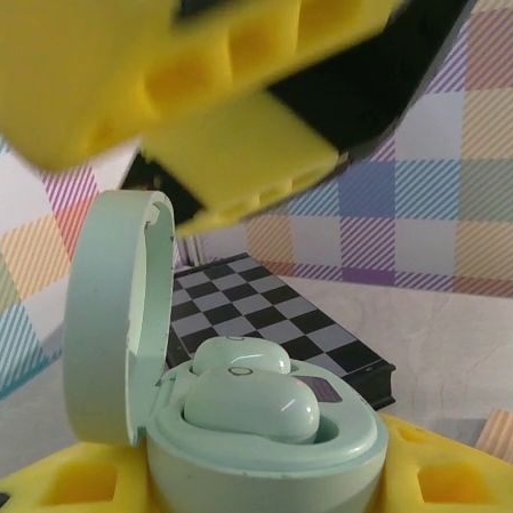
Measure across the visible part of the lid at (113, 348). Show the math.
Physical size ≈ 3.5 cm
Endpoints: (105, 442), (129, 191)
Size in the image = √((129 − 105)² + (442 − 191)²) = 252 px
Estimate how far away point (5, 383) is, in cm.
55.5
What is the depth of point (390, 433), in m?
0.07
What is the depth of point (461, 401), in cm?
42.4
